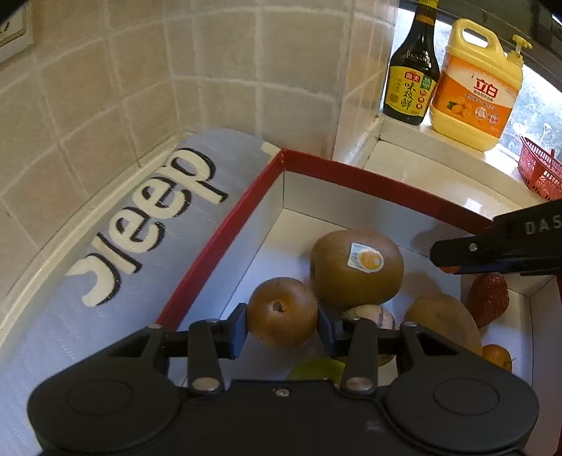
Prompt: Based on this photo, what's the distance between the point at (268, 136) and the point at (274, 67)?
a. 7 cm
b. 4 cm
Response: a

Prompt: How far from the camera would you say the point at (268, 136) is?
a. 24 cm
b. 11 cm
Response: a

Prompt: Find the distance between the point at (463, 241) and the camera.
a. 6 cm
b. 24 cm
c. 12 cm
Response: c

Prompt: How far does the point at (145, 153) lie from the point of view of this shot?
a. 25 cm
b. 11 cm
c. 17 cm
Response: a

